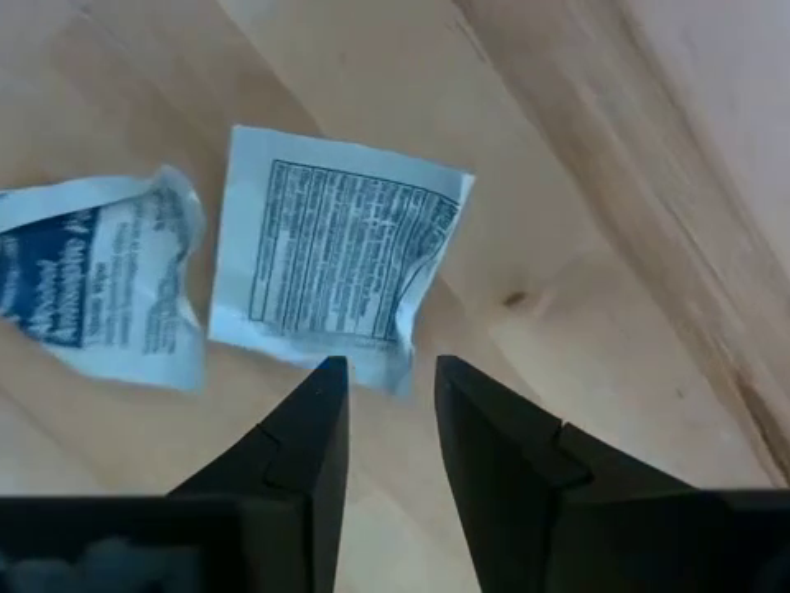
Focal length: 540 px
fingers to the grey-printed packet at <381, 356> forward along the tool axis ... 0.3 inches
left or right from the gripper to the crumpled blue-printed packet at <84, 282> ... left
